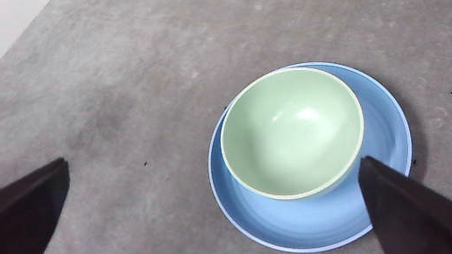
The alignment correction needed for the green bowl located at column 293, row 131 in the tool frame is 3.4 inches to the right and 5.5 inches down.
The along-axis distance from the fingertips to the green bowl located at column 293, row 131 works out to 10.7 inches.
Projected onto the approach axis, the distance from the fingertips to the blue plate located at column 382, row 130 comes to 9.2 inches.
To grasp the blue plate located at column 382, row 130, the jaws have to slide right.
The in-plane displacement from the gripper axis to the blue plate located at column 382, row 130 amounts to 6.4 inches to the right and 4.6 inches down.
